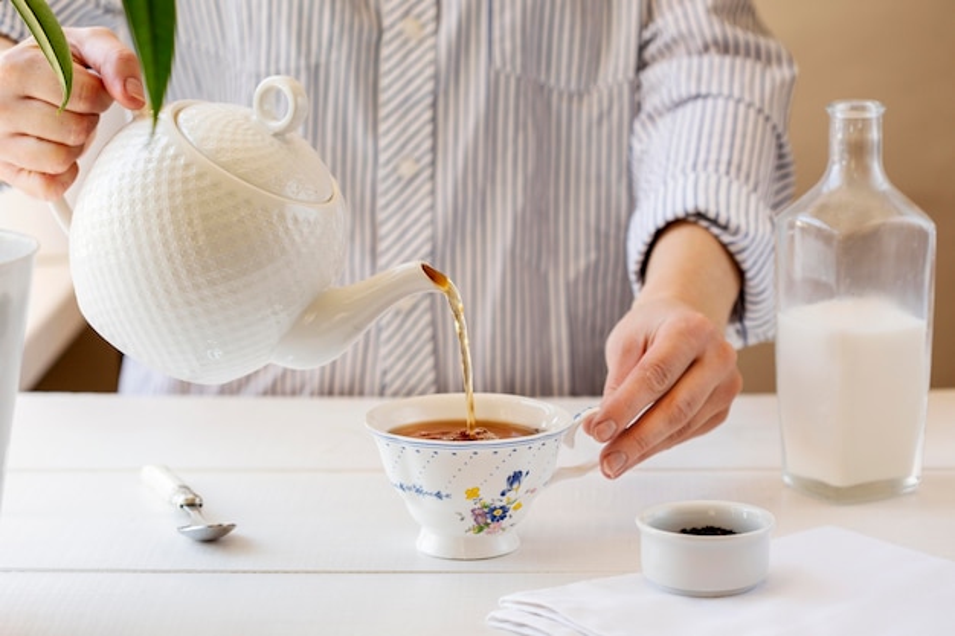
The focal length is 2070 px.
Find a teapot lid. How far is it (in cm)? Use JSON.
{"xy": [261, 141], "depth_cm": 97.8}
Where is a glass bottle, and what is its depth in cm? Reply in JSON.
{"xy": [853, 321], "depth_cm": 115.4}
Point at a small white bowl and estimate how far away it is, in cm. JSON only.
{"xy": [705, 551], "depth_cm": 98.6}
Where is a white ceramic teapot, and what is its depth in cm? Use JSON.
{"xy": [221, 241], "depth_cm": 95.7}
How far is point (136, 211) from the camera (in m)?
0.961
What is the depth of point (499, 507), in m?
1.048
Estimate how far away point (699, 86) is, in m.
1.479
